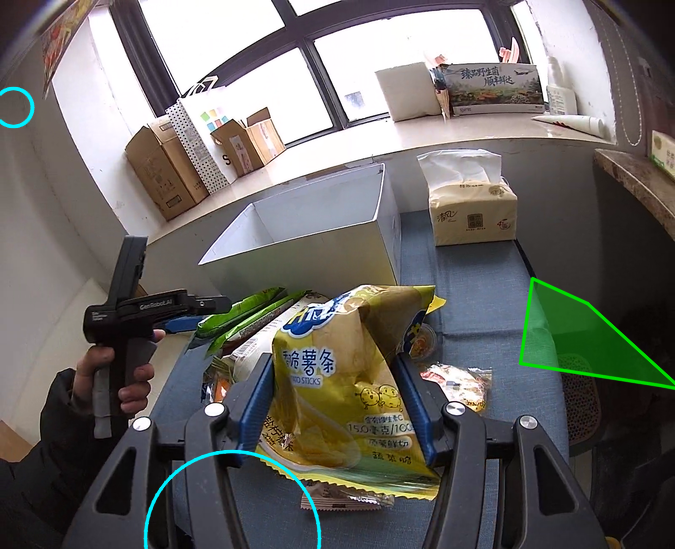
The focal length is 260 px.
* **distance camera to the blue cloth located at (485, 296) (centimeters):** 28
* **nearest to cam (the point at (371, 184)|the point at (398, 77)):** point at (371, 184)
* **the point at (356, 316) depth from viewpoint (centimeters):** 9
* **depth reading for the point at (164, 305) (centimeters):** 20
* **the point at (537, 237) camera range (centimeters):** 42
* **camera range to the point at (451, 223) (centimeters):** 34
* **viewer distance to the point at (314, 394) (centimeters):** 9
